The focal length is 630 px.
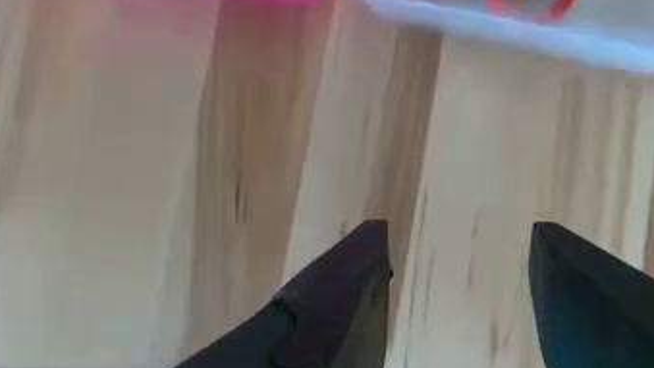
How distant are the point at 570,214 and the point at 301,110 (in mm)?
105

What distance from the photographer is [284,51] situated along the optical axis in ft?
0.764

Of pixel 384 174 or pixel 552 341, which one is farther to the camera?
pixel 384 174

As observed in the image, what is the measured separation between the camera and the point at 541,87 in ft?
0.724

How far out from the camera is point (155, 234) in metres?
0.238

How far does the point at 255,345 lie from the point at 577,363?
0.044 meters

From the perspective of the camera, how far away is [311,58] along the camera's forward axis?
232 millimetres

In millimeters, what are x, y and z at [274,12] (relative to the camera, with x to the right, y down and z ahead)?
(-19, -64, 233)

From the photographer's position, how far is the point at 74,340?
0.791ft

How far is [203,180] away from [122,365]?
7.2 centimetres

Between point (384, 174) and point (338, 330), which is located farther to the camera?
point (384, 174)

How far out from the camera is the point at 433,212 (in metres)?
0.226

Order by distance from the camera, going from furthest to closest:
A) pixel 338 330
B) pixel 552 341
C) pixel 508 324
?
pixel 508 324 → pixel 552 341 → pixel 338 330

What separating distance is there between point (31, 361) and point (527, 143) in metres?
0.195

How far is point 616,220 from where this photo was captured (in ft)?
0.712

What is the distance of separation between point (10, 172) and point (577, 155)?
20.8 cm

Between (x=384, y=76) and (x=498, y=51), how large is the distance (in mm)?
43

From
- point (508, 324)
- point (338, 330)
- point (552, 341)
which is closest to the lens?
point (338, 330)

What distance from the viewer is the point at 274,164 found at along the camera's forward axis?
233 mm

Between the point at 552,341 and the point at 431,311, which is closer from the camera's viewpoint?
the point at 552,341

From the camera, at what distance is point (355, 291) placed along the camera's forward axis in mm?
78

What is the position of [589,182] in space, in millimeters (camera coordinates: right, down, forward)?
(96, 0, 218)

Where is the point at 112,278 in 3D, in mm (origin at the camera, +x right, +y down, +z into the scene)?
(-76, 34, 240)
